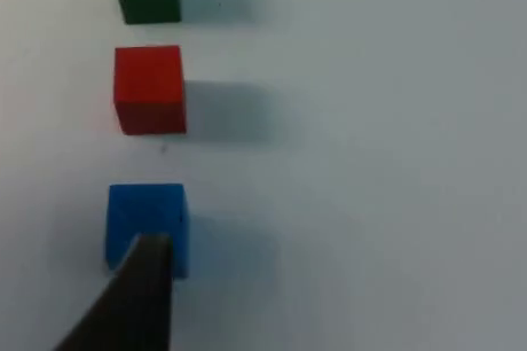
Which side should I shove the blue cube seen at (140, 208) from, left or right, so it slides out of the frame across the closer side edge?
right
In standard image coordinates, where y grows downward, which of the red cube seen at (148, 72) or the blue cube seen at (140, 208) has the larger y value?
the blue cube
